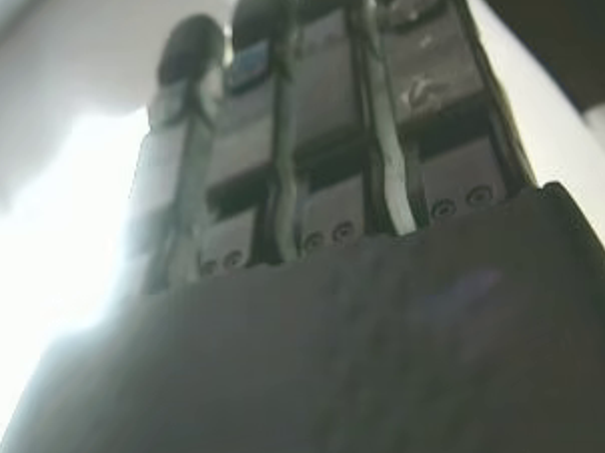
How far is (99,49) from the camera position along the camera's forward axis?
1.350 ft

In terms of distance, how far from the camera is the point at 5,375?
474 millimetres

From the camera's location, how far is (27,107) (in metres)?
0.43

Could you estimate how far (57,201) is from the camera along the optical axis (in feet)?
1.43

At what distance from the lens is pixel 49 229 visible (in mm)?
441

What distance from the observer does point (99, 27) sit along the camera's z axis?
0.41 metres

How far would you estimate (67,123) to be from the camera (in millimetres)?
423
